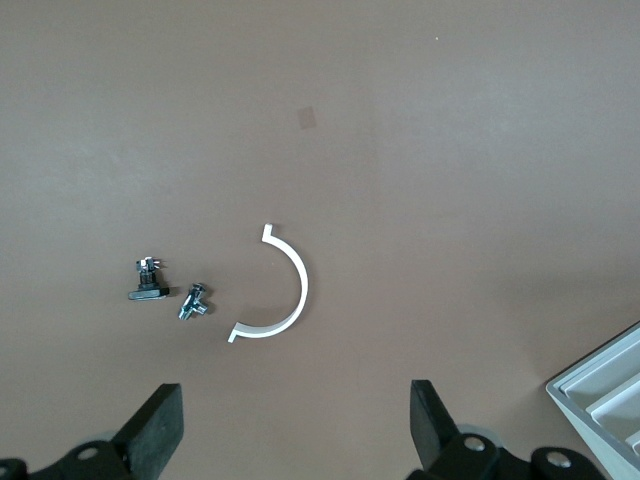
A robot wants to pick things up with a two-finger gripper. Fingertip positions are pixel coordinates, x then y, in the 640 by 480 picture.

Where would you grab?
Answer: [[119, 287], [173, 277]]

